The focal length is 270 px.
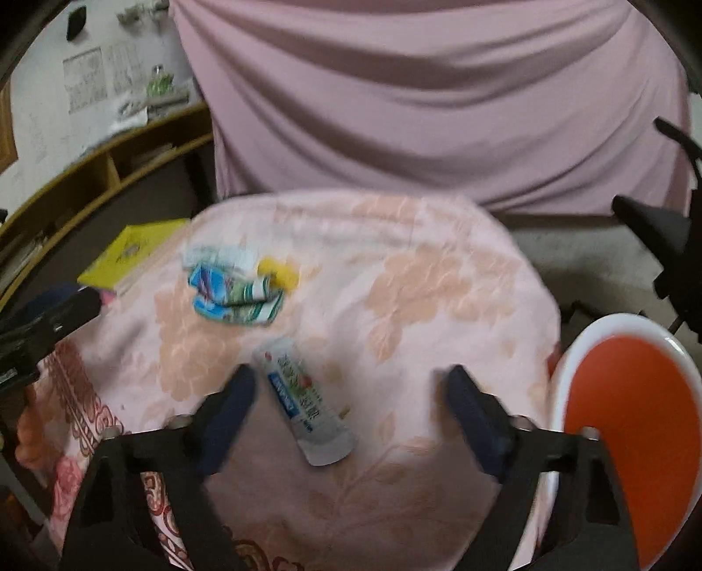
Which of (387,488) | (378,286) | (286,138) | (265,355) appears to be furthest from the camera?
(286,138)

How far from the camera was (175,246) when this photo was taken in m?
0.251

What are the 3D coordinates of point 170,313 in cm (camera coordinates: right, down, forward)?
(-13.9, 1.6, 17.8)

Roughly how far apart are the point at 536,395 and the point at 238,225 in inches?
10.55

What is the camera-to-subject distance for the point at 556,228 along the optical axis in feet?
2.568

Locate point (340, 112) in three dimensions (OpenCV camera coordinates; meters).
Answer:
(-0.023, -0.551, 0.693)

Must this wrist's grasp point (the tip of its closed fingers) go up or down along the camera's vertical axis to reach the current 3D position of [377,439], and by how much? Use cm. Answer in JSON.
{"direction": "down", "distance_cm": 2.6}

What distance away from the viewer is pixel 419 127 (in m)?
0.673

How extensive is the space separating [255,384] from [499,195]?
872mm

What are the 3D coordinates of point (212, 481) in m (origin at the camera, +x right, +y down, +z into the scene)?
(-0.061, 0.085, 0.088)

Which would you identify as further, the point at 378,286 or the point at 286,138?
the point at 286,138

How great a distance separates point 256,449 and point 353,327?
8.4 cm

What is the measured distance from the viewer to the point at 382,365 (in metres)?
0.131

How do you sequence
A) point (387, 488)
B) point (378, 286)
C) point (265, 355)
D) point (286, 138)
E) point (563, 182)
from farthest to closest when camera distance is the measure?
point (286, 138) → point (563, 182) → point (378, 286) → point (265, 355) → point (387, 488)

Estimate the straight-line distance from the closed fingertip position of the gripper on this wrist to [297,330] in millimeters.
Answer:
45

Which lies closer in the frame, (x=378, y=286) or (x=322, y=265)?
(x=378, y=286)

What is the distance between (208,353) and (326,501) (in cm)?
10.6

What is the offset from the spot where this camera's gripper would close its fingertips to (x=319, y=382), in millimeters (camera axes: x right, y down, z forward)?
(-16, 8, 0)

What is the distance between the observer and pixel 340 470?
95mm

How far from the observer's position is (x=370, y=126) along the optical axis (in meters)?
0.702

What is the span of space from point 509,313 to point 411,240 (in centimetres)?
8.4

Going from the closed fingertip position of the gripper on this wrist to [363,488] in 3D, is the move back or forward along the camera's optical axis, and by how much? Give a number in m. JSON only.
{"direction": "back", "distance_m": 0.042}

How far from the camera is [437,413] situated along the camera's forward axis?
0.107 meters

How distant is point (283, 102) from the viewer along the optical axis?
0.702 m

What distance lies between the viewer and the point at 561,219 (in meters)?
0.750

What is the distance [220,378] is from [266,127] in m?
0.934

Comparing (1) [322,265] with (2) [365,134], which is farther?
(2) [365,134]
